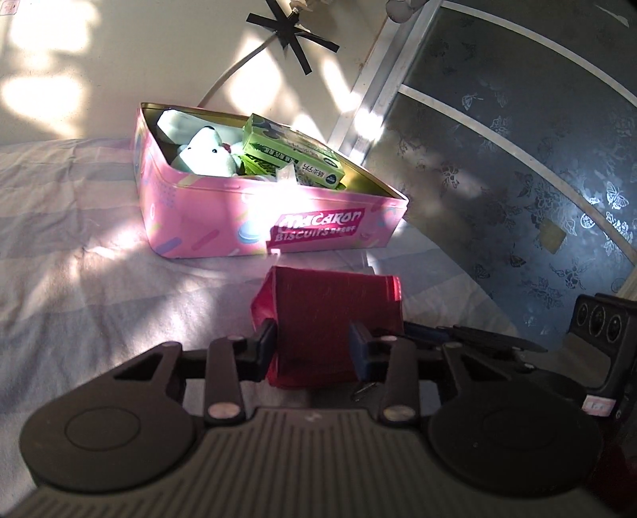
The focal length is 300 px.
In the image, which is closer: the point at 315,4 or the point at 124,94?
the point at 124,94

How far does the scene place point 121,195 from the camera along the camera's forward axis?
0.251 metres

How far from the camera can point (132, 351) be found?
141 mm

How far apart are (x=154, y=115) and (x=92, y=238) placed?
0.908ft

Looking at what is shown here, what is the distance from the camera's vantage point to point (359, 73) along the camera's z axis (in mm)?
623

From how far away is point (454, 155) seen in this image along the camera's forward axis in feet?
1.848

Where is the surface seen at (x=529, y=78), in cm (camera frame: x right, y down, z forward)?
(44.6, -36.6, 40.2)

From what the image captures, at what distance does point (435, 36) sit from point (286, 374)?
2.487 ft

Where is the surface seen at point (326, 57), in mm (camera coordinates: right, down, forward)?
(32, -429, 538)

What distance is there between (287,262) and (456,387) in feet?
0.699

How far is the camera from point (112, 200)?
237 millimetres

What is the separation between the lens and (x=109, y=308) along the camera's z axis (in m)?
0.153

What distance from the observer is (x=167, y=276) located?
19.8cm

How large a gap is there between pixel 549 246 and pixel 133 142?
73.1cm

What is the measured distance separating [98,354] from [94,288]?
0.171ft

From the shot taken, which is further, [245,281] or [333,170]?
[333,170]

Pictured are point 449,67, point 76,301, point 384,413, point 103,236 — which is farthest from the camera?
point 449,67

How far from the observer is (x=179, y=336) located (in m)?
0.165

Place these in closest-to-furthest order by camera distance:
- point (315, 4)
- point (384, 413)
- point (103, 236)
point (384, 413) → point (103, 236) → point (315, 4)

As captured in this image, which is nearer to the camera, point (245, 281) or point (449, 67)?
point (245, 281)

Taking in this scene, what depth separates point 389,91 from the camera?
2.047 ft

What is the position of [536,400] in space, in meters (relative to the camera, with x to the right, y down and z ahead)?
(0.058, 0.037, 0.053)

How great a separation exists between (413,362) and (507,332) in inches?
14.62
